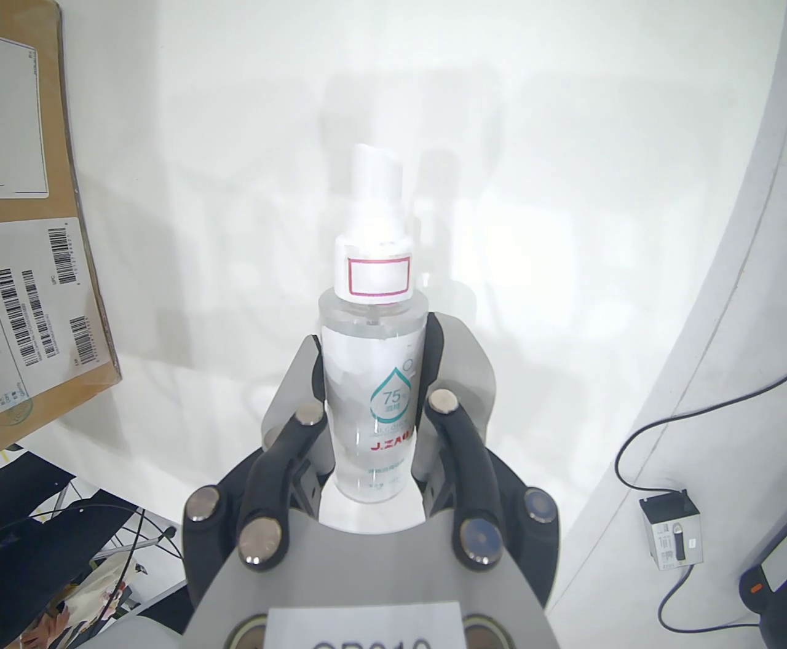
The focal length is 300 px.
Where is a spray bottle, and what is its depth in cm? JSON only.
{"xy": [372, 314], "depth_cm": 9.1}
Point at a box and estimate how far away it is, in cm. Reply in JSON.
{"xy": [80, 364], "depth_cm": 18.1}
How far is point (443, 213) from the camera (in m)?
0.121
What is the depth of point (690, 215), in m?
0.100
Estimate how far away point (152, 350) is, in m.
0.192
